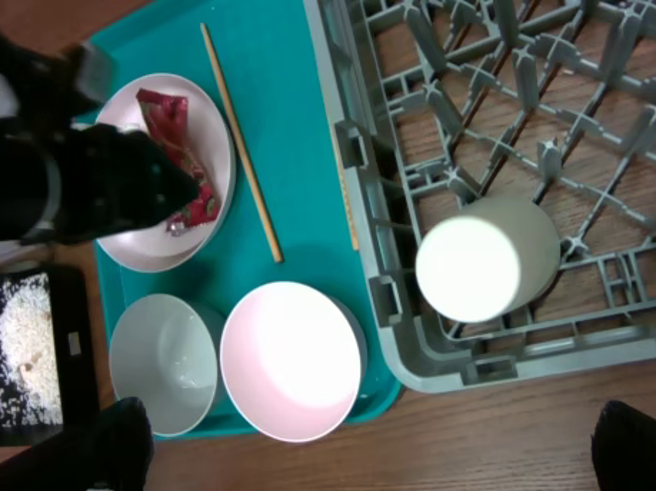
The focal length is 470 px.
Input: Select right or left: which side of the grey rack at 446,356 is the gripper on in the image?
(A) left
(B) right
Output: A
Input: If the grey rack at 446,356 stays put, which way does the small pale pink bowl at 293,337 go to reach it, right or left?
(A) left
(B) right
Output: B
